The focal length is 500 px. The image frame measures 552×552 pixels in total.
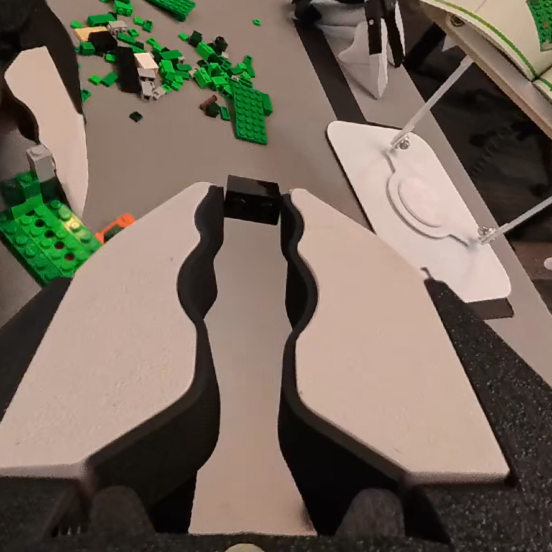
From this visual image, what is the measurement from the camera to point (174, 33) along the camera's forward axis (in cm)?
48.4

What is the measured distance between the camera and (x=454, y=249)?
1.739ft

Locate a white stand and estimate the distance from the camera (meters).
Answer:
(422, 202), 0.532 meters

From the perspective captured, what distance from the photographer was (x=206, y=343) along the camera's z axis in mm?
82

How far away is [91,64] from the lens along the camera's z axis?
15.92 inches

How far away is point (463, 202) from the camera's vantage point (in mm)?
587

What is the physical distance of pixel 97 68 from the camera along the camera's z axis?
407mm

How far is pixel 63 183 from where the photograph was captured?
24.3cm

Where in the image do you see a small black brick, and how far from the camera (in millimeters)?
(252, 201), 138 millimeters

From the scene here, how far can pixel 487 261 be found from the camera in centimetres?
54.9
